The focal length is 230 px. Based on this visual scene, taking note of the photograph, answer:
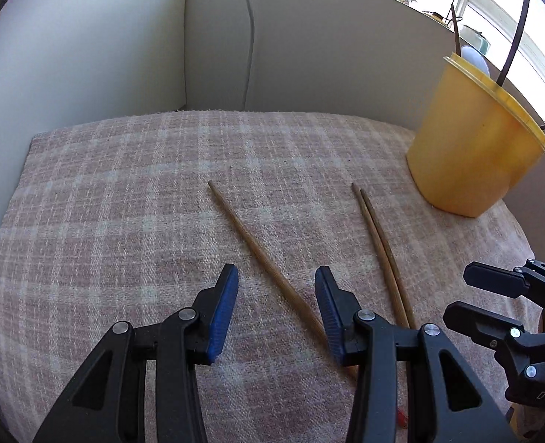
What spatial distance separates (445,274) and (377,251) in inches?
3.01

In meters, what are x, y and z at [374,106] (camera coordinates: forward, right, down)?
(0.322, 0.171, -0.193)

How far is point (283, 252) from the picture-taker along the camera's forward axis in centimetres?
14.2

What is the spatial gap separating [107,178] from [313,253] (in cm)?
16.9

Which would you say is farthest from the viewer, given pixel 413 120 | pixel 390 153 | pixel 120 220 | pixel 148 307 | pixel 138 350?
pixel 413 120

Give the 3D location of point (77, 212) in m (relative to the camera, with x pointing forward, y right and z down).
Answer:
(0.127, -0.148, -0.005)

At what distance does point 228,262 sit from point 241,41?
37.4 centimetres

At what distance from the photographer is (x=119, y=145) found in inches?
6.60

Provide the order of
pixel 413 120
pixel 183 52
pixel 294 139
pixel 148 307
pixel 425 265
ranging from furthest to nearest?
pixel 183 52
pixel 413 120
pixel 294 139
pixel 425 265
pixel 148 307

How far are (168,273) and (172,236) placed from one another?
25mm

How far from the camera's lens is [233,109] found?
414 mm

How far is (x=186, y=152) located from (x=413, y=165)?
0.229 meters

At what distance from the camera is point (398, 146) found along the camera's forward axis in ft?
0.790

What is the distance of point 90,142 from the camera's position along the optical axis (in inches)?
6.37

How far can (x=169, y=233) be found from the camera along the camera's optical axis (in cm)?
13.5

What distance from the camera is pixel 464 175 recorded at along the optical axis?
14.9 centimetres

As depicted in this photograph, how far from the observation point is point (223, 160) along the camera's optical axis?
17.7 centimetres

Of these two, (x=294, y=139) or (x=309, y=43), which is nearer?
(x=294, y=139)

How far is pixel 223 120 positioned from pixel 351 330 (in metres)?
0.208

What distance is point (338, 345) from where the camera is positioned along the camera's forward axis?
2.77 inches

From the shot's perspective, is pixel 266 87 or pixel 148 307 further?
pixel 266 87

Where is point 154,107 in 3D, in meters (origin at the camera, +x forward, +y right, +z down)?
(0.363, -0.230, -0.220)

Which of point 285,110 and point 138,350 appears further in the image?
point 285,110
